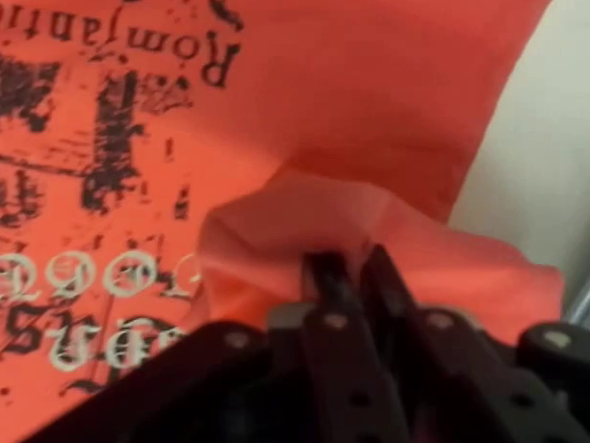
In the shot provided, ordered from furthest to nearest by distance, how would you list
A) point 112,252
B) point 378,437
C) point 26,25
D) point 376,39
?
point 112,252 → point 376,39 → point 26,25 → point 378,437

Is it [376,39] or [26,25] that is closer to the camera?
[26,25]

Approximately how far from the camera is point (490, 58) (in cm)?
30.3

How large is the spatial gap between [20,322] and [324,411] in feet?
0.868

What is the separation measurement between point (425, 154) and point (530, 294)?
13.8 centimetres

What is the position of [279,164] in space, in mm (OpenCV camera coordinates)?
(-7, -25, 305)

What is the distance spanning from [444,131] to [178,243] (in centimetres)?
12.6

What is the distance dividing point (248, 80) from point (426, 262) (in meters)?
0.139

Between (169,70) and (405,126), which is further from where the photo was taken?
(405,126)

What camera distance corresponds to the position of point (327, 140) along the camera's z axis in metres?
0.304

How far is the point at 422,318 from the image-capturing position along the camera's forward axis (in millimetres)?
133

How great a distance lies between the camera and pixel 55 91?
27.8cm

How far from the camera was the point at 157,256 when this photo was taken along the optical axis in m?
0.320

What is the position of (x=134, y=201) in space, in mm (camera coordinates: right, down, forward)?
(-71, -9, 304)

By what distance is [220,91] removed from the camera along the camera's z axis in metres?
0.287

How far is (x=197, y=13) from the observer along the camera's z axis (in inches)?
10.62

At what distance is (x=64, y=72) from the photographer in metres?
0.274

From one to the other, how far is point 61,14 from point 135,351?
16.5 centimetres

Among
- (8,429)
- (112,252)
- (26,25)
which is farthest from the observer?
(8,429)

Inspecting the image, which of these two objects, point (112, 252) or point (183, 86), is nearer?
point (183, 86)

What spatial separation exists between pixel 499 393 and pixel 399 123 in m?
0.214

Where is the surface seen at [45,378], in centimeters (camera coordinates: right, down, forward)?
(-12.3, 7.8, 33.9)

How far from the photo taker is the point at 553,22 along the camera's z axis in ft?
0.995
